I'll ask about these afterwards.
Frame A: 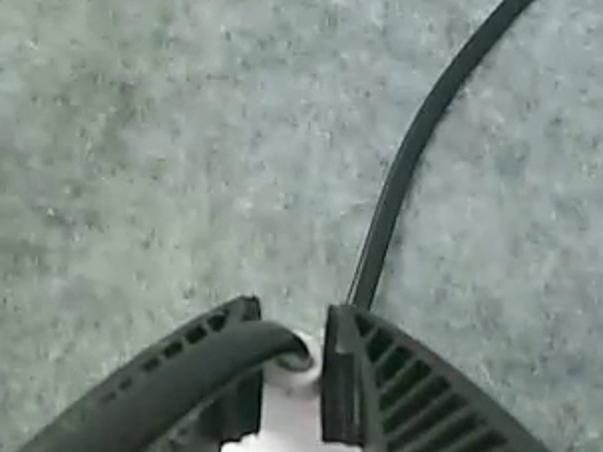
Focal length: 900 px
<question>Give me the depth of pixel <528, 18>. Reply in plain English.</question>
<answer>21.9 centimeters from the camera.</answer>
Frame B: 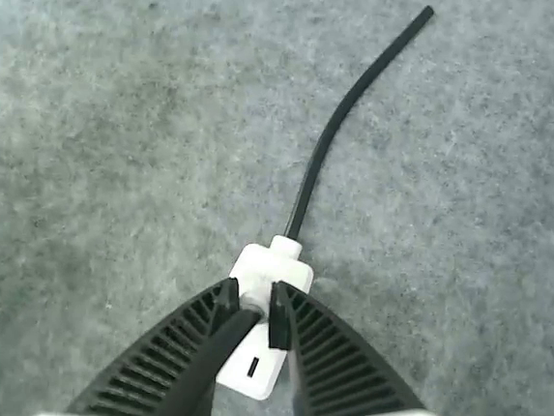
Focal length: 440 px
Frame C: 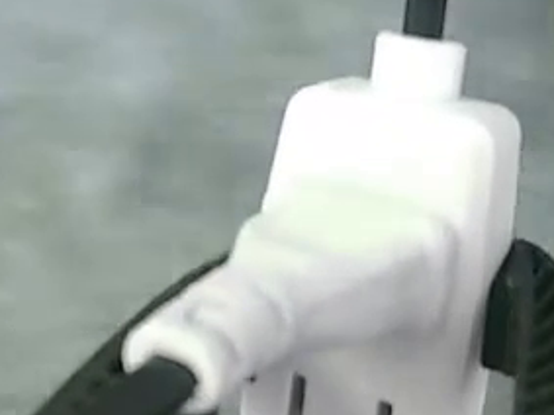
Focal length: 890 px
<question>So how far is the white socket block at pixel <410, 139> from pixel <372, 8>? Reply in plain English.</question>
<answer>11.3 centimeters or so.</answer>
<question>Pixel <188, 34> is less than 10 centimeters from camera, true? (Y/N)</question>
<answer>N</answer>
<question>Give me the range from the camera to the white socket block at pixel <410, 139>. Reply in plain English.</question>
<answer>Its depth is about 12.3 centimeters.</answer>
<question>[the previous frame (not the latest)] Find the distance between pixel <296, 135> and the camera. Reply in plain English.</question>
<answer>It's 18.6 centimeters away.</answer>
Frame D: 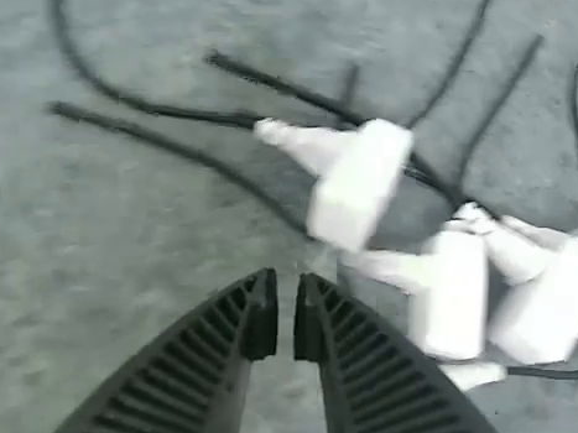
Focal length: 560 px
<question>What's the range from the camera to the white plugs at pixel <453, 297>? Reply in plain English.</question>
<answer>The depth is 21.2 centimeters.</answer>
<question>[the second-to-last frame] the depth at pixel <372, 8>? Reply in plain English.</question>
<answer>Looks like 22.8 centimeters.</answer>
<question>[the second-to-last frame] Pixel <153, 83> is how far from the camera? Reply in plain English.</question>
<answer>Depth: 23.0 centimeters.</answer>
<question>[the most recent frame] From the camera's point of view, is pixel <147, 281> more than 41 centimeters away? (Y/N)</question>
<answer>N</answer>
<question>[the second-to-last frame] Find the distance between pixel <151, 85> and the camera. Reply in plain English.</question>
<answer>I'd say 23.0 centimeters.</answer>
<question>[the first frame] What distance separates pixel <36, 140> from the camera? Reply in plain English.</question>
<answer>It's about 22.1 centimeters away.</answer>
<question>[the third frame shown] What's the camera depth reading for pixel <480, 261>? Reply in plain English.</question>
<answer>Depth: 12.3 centimeters.</answer>
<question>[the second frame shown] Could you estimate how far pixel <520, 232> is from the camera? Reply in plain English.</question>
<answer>17.9 centimeters, roughly.</answer>
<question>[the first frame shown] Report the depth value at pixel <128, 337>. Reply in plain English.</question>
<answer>Looks like 20.4 centimeters.</answer>
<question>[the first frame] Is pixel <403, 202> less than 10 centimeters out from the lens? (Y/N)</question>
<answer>N</answer>
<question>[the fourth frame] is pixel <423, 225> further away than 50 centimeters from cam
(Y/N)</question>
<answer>N</answer>
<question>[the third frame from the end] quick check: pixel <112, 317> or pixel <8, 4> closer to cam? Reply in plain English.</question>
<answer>Pixel <112, 317>, it seems.</answer>
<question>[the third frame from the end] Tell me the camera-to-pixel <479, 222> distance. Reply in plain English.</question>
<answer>Approximately 18.0 centimeters.</answer>
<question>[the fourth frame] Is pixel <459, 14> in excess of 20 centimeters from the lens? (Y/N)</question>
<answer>Y</answer>
